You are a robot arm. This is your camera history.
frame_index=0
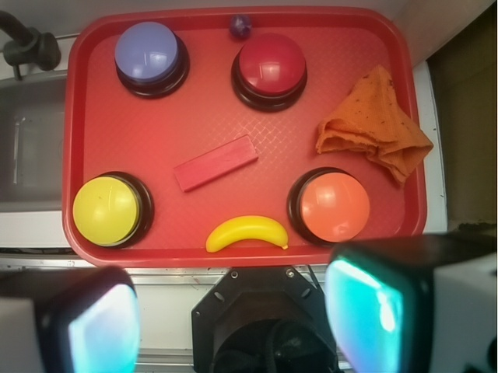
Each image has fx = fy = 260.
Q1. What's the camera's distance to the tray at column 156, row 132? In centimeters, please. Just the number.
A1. 29.3

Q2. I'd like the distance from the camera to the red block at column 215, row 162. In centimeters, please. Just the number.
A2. 28.1

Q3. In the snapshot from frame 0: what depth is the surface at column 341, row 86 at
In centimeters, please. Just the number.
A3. 30.1

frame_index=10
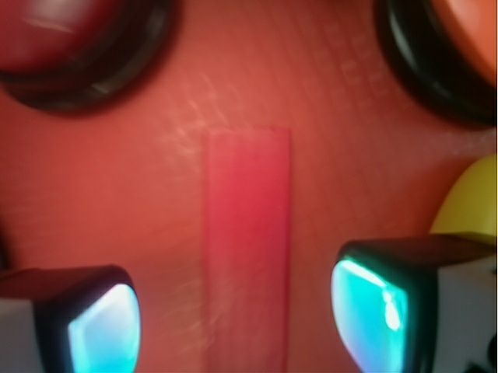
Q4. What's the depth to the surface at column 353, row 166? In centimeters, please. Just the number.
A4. 9.9

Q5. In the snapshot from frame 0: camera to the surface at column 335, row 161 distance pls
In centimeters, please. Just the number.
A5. 29.6

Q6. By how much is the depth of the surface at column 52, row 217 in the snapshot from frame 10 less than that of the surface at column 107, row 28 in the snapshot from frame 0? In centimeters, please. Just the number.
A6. 19.1

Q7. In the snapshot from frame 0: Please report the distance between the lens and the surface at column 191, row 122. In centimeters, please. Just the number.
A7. 29.5

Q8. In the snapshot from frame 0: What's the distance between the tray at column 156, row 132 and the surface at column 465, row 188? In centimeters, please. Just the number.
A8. 36.9

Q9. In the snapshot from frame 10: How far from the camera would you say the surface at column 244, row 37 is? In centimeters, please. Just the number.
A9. 9.8

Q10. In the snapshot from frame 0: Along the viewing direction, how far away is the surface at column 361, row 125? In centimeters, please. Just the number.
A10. 26.6

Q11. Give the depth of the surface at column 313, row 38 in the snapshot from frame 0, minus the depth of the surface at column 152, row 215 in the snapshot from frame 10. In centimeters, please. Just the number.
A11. 20.3

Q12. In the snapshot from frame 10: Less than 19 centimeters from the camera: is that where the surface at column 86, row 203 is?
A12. yep

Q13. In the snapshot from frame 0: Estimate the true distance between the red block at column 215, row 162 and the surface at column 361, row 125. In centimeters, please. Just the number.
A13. 15.9

